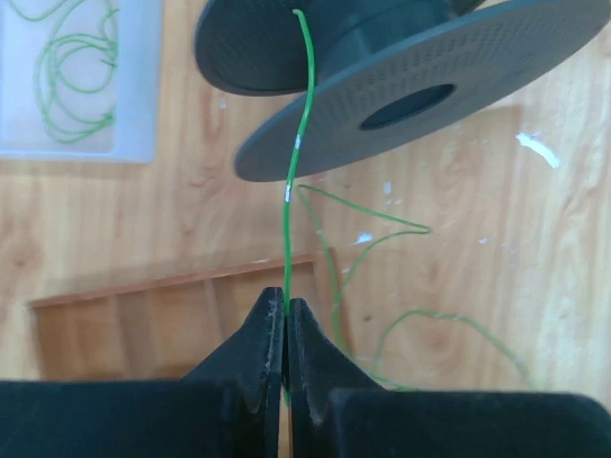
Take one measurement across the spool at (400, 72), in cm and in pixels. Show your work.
Physical size: about 18.0 cm
Endpoints: (201, 72), (547, 72)
Size in the image = 547 - 201 = 346 px
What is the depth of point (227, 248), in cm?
40.5
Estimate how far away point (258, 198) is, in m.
0.40
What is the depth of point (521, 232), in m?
0.34
